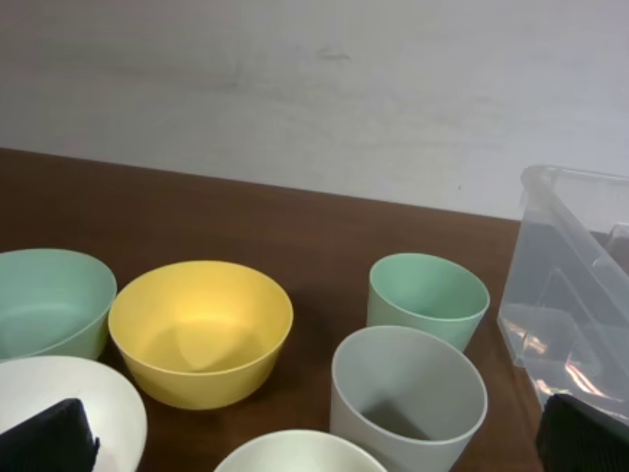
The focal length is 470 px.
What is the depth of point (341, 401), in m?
0.217
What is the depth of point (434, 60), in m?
0.532
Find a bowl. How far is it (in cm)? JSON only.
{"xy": [201, 314], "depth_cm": 36.9}
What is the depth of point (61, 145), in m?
0.625
